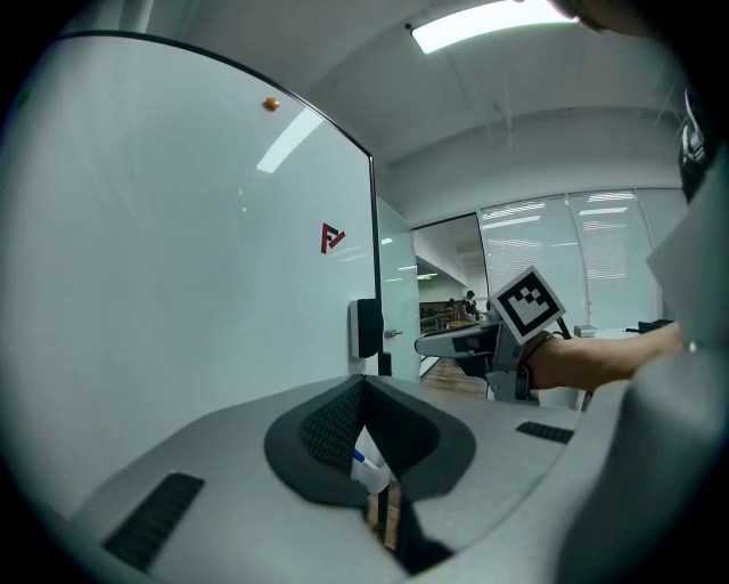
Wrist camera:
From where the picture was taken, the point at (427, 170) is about 2.16 m away.
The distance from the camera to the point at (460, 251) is 2.21 m.
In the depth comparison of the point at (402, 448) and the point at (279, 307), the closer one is the point at (402, 448).
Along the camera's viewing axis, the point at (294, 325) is 0.24 m out.
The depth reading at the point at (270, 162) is 0.21 m.
